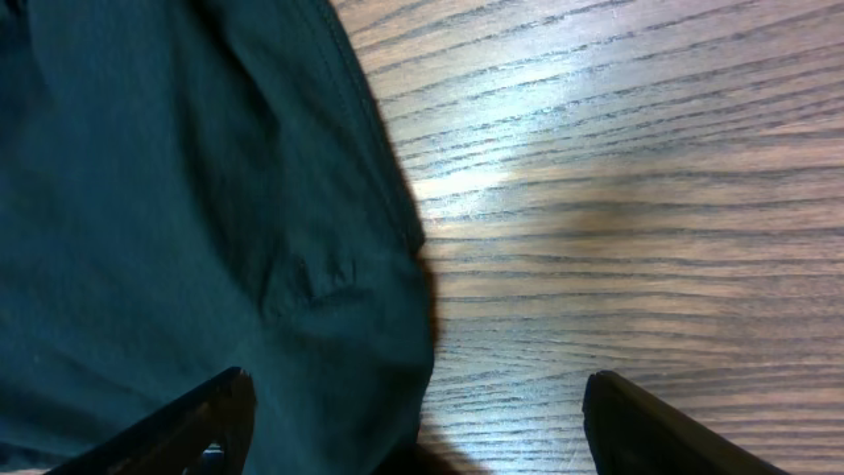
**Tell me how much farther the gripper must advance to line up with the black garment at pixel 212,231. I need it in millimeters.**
86 mm.

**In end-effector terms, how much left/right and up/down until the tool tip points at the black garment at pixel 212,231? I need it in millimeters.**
84 mm left; 1 mm up.

